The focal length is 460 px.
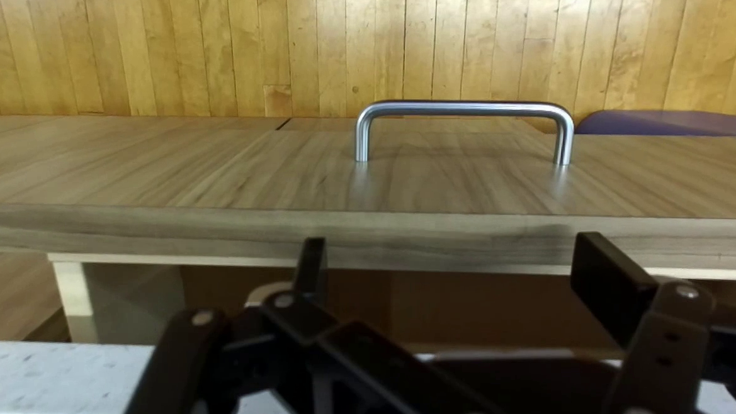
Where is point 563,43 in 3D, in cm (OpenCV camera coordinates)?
(37.9, -31.9, 90.2)

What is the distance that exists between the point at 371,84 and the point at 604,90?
464 millimetres

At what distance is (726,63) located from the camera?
898mm

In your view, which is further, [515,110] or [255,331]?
[515,110]

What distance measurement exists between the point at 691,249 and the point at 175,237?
205mm

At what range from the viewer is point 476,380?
0.09 meters

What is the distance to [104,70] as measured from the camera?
920 mm

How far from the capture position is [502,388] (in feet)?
0.29

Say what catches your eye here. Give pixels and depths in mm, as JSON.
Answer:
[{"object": "metal handle", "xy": [463, 108], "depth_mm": 235}]

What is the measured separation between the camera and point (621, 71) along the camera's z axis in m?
0.92

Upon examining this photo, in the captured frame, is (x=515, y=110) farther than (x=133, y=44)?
No

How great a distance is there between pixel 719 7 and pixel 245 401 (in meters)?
1.09

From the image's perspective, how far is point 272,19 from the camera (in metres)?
0.89

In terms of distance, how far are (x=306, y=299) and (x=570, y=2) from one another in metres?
0.95

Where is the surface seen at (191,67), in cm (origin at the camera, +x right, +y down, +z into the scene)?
(-35.2, -27.9, 91.4)

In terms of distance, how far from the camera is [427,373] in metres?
0.08

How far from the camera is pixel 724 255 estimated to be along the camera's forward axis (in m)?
0.19

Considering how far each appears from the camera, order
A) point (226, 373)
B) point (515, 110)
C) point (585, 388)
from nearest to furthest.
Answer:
point (585, 388), point (226, 373), point (515, 110)
